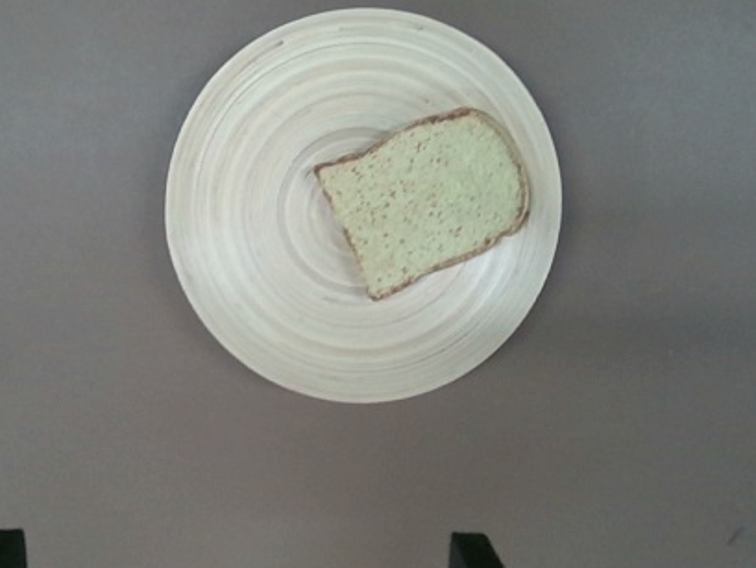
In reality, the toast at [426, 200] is 14.1 centimetres wide.
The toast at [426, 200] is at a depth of 54.8 centimetres.
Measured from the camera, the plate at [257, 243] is 58.3 centimetres away.
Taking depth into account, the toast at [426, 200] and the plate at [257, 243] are 13.7 centimetres apart.
